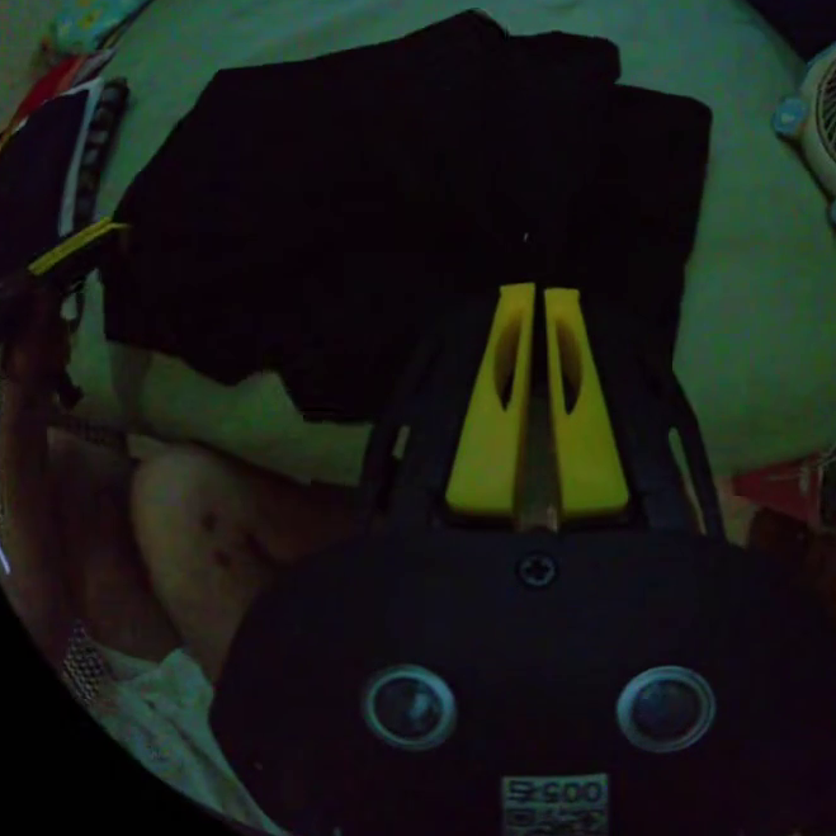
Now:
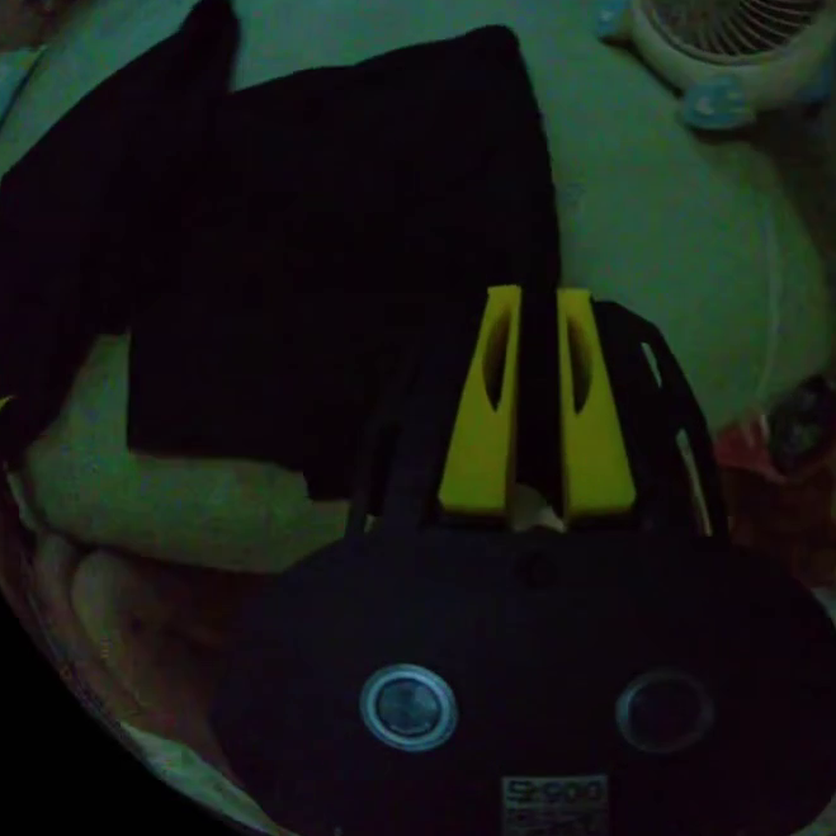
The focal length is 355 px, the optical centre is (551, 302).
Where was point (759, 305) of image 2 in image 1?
out of view
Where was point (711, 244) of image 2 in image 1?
[833, 314]
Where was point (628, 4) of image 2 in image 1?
[806, 115]
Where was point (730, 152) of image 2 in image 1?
out of view
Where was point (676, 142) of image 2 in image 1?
[820, 233]
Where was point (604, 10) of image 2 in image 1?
[785, 113]
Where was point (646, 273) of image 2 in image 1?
[794, 325]
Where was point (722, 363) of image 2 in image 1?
[827, 401]
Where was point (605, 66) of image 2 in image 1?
[778, 159]
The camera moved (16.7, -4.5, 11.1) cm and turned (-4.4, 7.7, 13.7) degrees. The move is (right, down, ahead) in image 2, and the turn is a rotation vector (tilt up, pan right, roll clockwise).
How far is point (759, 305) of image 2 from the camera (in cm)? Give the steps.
Match in image 1: out of view, so can't triangulate
Depth ~ 36.0 cm
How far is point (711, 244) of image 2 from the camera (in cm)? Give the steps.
Match in image 1: (833, 314)
Lens distortion: too large to triangulate
Depth ~ 35.8 cm
